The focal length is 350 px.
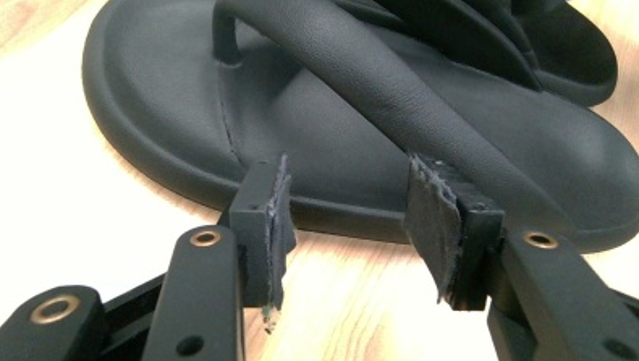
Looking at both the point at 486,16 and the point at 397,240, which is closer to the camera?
the point at 397,240

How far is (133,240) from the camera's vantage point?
13.5 cm

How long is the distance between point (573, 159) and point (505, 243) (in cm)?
15.8

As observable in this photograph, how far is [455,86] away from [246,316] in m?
0.16

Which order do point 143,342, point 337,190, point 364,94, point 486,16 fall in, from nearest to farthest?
1. point 143,342
2. point 364,94
3. point 337,190
4. point 486,16

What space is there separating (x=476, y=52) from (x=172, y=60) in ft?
0.53

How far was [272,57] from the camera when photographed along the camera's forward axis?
16.7cm

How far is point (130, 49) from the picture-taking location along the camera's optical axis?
0.15 metres

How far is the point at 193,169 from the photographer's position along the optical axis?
0.14 meters

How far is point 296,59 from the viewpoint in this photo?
0.414ft

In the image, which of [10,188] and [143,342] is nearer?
[143,342]

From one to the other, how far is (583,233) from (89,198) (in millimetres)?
226

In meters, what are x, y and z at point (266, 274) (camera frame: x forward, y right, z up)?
(0.078, -0.012, -0.021)

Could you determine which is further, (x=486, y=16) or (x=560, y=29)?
(x=560, y=29)

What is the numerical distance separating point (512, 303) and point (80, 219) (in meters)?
0.14

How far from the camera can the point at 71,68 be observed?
0.15 meters

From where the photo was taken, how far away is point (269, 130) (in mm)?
152

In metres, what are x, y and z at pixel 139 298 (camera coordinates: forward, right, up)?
(0.069, -0.036, -0.023)

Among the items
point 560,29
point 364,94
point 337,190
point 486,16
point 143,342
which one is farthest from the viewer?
point 560,29

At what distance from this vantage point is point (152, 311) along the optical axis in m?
0.07

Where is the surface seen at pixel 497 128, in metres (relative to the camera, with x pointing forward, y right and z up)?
(0.190, 0.096, 0.028)

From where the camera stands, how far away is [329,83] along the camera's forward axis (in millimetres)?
127

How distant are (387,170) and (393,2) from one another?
94 millimetres
